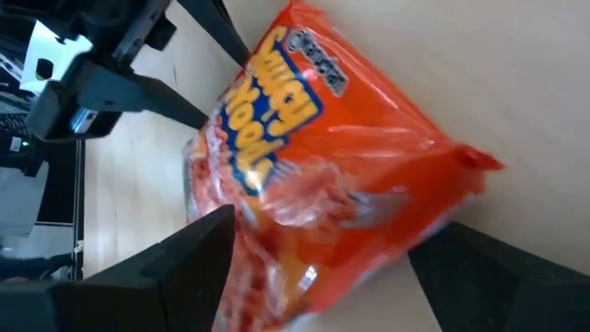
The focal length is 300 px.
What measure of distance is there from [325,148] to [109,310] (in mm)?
68

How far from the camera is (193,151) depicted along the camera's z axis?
142mm

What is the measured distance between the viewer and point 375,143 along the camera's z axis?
0.085 meters

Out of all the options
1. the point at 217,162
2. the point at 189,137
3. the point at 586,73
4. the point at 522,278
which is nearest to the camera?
the point at 522,278

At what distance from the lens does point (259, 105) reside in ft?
0.394

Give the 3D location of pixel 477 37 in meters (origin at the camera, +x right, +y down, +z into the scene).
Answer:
(0.064, -0.045, 0.104)

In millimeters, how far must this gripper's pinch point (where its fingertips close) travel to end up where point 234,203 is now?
33

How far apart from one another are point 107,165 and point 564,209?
1.286ft

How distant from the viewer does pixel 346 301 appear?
114 millimetres

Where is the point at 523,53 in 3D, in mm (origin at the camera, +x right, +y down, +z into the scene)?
(72, -36, 93)

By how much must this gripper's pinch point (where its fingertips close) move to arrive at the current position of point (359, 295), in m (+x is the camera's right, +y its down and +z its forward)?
(0.014, 0.030, 0.002)

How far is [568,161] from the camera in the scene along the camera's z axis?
0.265ft

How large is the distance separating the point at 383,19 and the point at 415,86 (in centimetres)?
3.9

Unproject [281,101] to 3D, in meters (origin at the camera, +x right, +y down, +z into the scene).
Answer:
(-0.004, -0.024, 0.113)

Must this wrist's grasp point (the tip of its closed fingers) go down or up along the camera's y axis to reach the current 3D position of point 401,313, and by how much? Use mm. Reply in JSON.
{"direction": "down", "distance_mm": 31}

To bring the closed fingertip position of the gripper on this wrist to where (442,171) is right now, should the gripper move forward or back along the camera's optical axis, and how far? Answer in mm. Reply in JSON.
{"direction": "back", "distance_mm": 34}

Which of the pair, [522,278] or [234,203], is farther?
[234,203]

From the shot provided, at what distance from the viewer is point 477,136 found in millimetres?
97

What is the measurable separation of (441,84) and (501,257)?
0.066 metres

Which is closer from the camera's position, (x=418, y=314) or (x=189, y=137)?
(x=418, y=314)

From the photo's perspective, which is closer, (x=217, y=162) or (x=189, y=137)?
(x=217, y=162)

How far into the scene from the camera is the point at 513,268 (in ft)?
0.204

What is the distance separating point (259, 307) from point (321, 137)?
60mm

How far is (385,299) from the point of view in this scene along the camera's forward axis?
0.104 meters

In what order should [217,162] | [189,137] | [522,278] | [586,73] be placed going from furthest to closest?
[189,137] > [217,162] > [586,73] > [522,278]

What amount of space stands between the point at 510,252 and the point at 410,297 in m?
0.043

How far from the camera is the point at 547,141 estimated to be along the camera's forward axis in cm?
8.5
